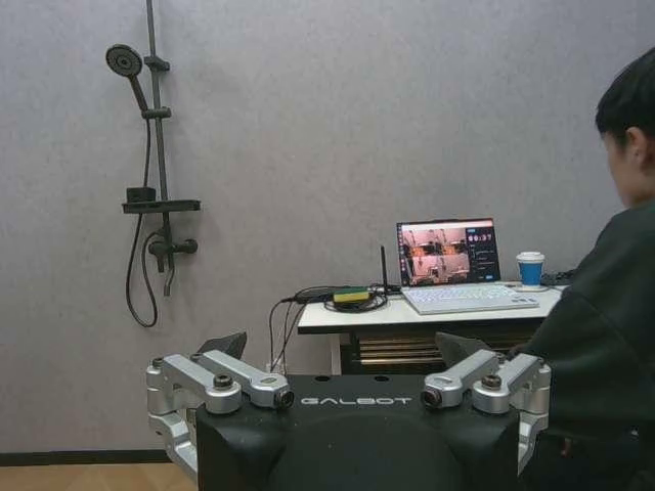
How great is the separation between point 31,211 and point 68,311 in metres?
0.439

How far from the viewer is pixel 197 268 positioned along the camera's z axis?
160.7 centimetres

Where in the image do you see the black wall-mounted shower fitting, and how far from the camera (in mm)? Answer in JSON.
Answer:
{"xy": [155, 195], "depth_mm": 1539}

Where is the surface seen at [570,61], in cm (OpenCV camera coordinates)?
(90.3, -68.2, 144.3)

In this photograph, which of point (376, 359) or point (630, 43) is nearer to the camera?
point (376, 359)

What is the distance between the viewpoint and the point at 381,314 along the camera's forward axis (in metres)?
1.142

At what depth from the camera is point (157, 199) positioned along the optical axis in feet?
5.140

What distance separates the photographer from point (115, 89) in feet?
5.132

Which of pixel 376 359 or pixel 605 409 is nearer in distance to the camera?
pixel 605 409

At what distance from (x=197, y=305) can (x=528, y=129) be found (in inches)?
57.00

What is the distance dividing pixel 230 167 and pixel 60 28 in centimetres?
86.8

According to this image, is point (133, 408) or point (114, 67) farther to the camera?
point (133, 408)

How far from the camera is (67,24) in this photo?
1.556m

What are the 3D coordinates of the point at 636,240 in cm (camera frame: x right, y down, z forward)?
(37.2, -0.9, 47.0)

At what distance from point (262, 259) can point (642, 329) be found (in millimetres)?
1282

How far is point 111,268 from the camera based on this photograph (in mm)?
1628

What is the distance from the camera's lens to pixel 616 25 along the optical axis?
142.2 cm

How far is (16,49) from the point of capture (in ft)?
5.177
